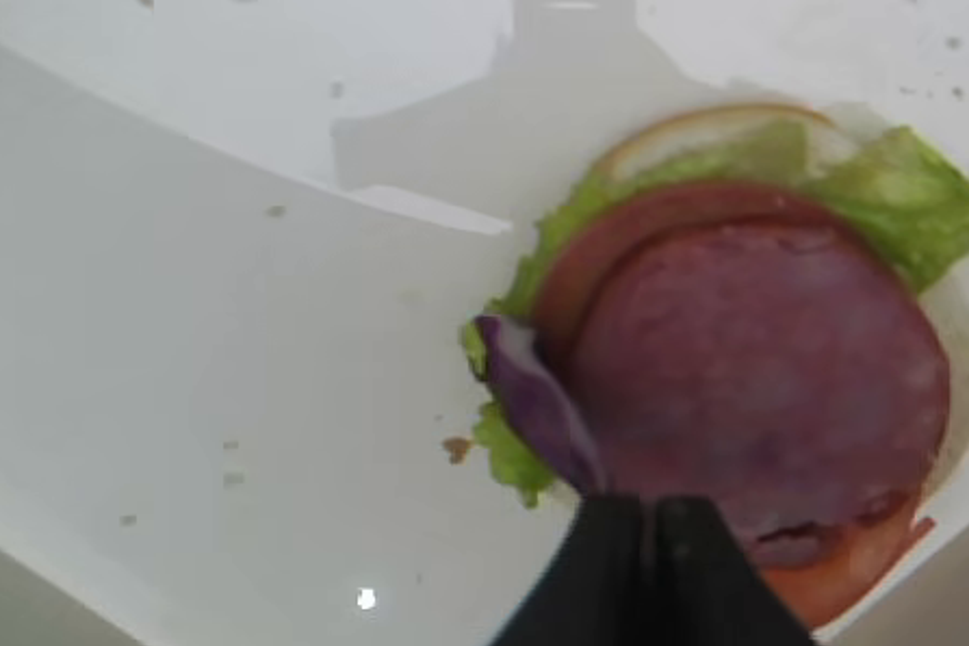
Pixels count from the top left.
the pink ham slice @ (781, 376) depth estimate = 16.8 centimeters
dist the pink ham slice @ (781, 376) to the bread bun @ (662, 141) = 4.4 centimeters
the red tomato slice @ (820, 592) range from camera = 19.7 centimeters
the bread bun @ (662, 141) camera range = 17.7 centimeters
